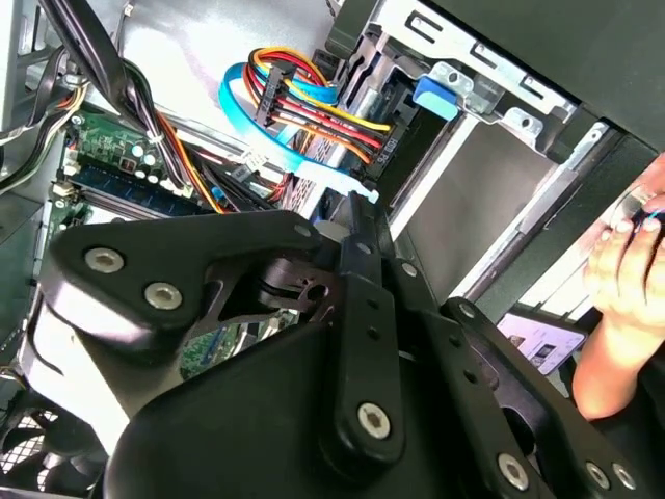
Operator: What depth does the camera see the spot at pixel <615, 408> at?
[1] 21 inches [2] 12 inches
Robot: [1] 21 inches
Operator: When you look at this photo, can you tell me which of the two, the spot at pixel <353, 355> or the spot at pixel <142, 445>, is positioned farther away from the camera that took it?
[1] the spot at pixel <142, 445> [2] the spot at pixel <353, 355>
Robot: [2] the spot at pixel <353, 355>
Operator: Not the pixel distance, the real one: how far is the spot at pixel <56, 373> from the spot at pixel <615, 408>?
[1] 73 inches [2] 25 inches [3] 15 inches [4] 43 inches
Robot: [2] 25 inches
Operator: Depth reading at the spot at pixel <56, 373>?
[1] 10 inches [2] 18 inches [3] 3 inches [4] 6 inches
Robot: [3] 3 inches
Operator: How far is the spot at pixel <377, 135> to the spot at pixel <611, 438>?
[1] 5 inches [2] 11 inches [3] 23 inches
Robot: [3] 23 inches
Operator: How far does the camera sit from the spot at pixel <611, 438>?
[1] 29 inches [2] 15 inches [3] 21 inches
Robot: [3] 21 inches
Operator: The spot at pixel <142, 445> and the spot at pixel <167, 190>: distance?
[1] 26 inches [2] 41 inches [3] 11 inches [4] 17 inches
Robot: [3] 11 inches
